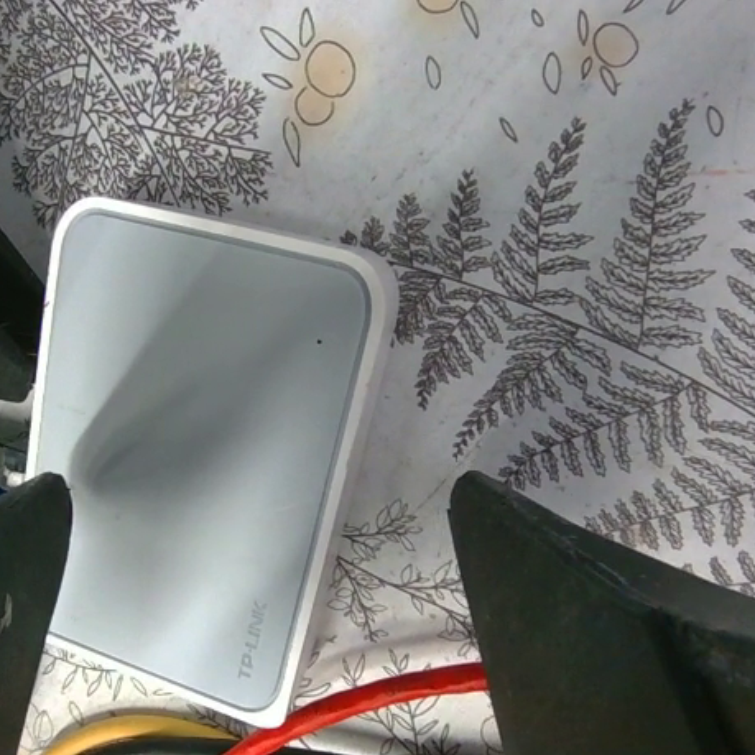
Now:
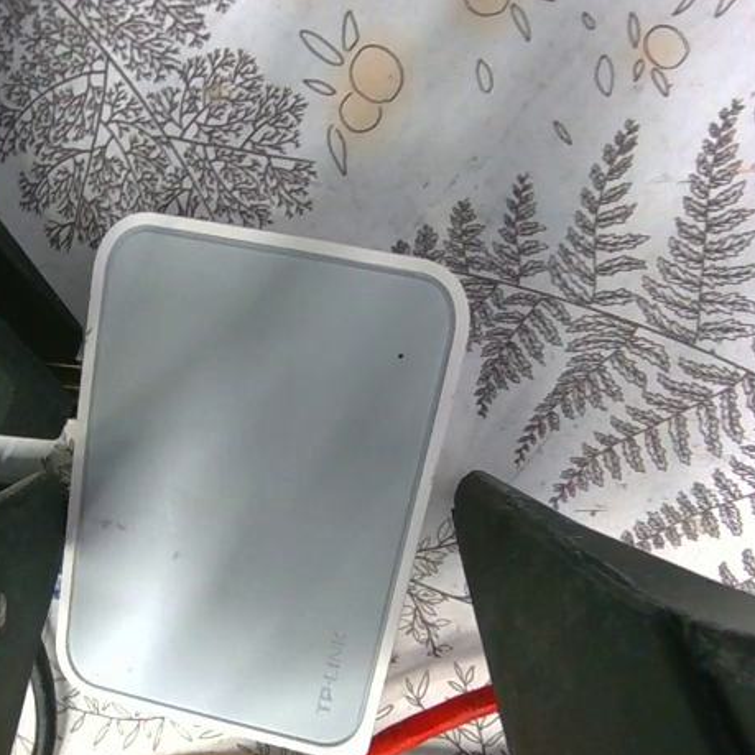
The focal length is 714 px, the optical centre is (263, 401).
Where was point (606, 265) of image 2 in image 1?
[548, 264]
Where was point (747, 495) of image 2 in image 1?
[688, 509]
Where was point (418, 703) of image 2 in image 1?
[353, 683]
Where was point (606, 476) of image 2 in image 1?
[543, 477]
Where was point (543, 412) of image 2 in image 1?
[482, 408]
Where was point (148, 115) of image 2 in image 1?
[124, 106]
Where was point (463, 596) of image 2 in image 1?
[399, 584]
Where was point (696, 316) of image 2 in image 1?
[640, 321]
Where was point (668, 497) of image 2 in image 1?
[606, 504]
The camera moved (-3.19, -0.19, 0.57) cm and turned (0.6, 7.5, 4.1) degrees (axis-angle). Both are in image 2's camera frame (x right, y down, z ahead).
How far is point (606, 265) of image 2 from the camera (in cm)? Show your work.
Same point in image 1: (548, 264)
Lens distortion: small
With the camera's turn undone = (548, 264) rotated by (-0.6, -7.5, -4.1) degrees = (434, 261)
Disparity in x = 434 - 606 = -172 px
Pixels from centre = 434 - 263 = 171 px
Depth = (focal length × move right - pixels from centre × move ahead) / disparity = (714 × (-3.19) - 171 × 0.57) / (-172) = (-2277.66 - 97.47) / (-172) = -2375.13 / (-172) = 13.8 cm
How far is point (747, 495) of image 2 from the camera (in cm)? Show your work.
Same point in image 1: (688, 509)
Lens distortion: small
With the camera's turn undone = (688, 509) rotated by (-0.6, -7.5, -4.1) degrees = (577, 484)
Disparity in x = 577 - 747 = -170 px
Pixels from centre = 577 - 263 = 314 px
Depth = (focal length × move right - pixels from centre × move ahead) / disparity = (714 × (-3.19) - 314 × 0.57) / (-170) = (-2277.66 - 178.98) / (-170) = -2456.64 / (-170) = 14.5 cm
